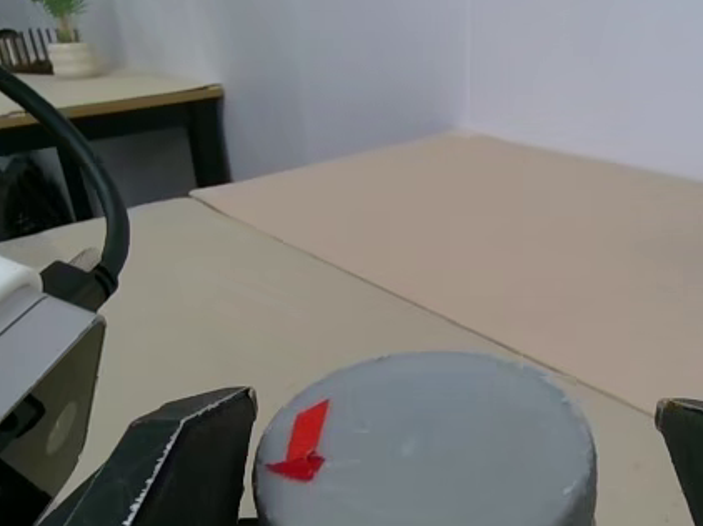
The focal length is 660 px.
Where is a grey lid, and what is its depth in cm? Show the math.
Pixel: (447, 500)
Edges: (255, 488), (593, 488)
Span in pixels = 593 − 255 = 338 px
Real span ≈ 4.2 cm
Distance from the camera = focal length × real span ÷ span in pixels = 660 × 4.2 ÷ 338 = 8.2 cm
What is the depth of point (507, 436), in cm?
8.6
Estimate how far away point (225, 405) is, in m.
0.09
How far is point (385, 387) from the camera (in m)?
0.10
